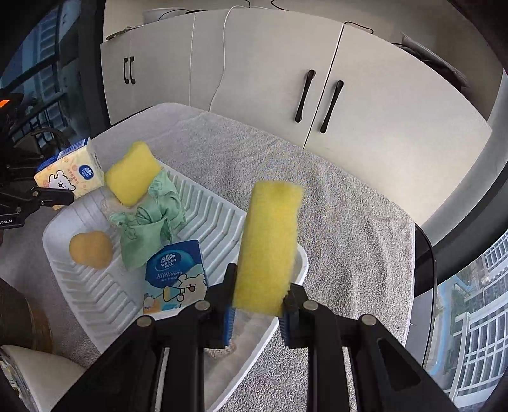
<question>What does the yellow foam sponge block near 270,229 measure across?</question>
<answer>2.5 centimetres, roughly.</answer>
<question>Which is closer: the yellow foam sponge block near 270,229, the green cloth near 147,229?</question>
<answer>It looks like the yellow foam sponge block is nearer.</answer>
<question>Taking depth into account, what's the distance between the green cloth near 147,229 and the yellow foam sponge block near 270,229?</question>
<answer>About 10.1 centimetres, straight-line.</answer>
